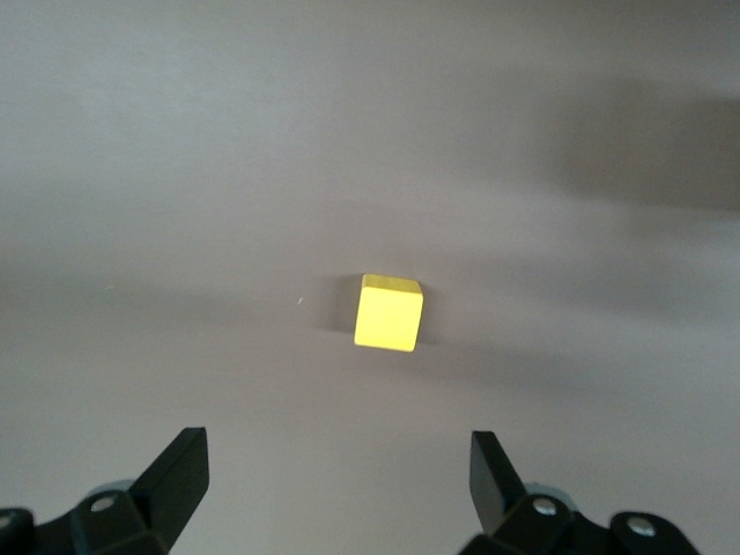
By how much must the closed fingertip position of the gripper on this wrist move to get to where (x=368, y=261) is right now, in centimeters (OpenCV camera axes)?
(0.7, -7.5, 23.9)

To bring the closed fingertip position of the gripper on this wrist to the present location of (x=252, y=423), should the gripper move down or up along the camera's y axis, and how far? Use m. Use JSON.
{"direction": "down", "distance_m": 0.083}

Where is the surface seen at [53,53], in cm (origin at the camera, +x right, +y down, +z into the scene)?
(-26.0, -18.4, 36.1)

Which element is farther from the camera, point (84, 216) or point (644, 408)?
point (644, 408)

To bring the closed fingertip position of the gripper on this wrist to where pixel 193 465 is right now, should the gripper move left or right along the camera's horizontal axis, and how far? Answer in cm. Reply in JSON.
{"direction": "left", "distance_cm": 4.5}

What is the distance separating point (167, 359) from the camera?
423 mm

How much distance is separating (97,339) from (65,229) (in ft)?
0.344

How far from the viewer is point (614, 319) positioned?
41.7 cm

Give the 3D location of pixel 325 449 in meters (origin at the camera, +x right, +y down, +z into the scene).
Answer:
(-0.047, 0.170, 0.446)

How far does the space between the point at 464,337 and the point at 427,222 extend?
0.113 metres

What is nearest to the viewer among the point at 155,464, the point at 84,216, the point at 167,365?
the point at 155,464

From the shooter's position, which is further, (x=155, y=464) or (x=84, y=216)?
(x=84, y=216)

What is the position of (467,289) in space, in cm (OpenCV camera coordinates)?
(8.6, 0.9, 40.9)

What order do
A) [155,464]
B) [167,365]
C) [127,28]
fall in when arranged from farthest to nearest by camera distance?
[167,365] > [127,28] > [155,464]

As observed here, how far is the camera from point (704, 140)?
0.379 m

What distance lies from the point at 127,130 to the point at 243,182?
4.13 inches

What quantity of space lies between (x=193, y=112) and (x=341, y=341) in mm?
237

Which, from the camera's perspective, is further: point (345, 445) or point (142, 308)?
point (345, 445)

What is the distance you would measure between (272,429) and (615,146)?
40.9 centimetres

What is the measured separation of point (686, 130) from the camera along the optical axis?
14.86 inches

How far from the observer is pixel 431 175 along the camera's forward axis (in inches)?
15.17

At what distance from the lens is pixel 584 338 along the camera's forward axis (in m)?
0.421

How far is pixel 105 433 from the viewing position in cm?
44.1

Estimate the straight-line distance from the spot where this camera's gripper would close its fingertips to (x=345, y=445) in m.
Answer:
0.302

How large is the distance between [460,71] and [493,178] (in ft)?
0.302

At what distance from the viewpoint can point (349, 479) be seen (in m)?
0.455

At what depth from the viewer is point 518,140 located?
379 mm
